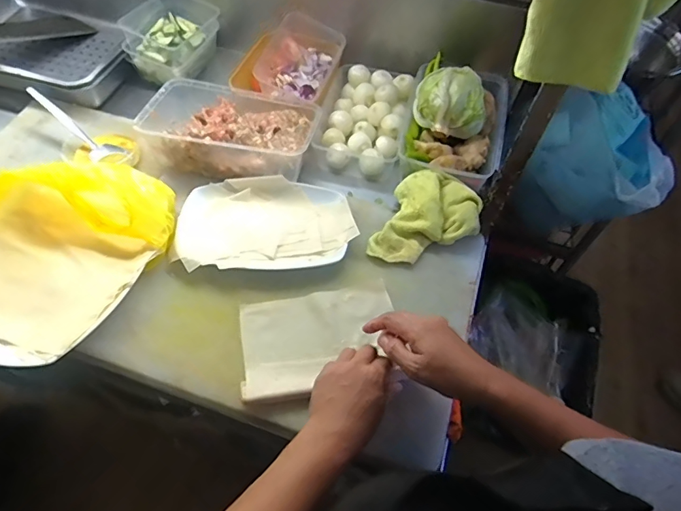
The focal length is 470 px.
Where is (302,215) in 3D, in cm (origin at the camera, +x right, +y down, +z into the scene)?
(-5.8, -6.0, 70.4)

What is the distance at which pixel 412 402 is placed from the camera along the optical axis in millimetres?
549

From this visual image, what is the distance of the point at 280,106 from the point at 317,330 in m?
0.397

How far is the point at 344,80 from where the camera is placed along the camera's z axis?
0.853m

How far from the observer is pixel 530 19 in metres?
0.387

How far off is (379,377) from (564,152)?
64.0 cm

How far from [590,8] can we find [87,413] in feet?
4.794

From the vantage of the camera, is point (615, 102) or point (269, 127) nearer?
point (269, 127)

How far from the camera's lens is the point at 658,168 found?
0.832m

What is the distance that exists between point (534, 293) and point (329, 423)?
0.826 m

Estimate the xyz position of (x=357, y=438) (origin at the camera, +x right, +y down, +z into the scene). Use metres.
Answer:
(0.016, 0.180, 0.458)

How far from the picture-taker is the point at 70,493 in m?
1.231

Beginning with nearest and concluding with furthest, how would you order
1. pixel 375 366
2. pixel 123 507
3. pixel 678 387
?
pixel 375 366
pixel 123 507
pixel 678 387

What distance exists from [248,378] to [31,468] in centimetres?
99.6

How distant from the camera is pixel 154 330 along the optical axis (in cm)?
59.1

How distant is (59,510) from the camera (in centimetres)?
120.1

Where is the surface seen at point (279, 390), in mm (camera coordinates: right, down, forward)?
(-72, 158, 546)

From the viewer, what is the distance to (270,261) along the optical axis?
65.5 centimetres

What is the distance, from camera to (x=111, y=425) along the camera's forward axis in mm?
1347

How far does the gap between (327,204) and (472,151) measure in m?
0.263

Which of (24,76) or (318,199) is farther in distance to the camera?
(24,76)

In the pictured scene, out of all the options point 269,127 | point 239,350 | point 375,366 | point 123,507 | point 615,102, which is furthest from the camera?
point 123,507

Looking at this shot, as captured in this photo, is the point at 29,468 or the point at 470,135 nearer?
the point at 470,135
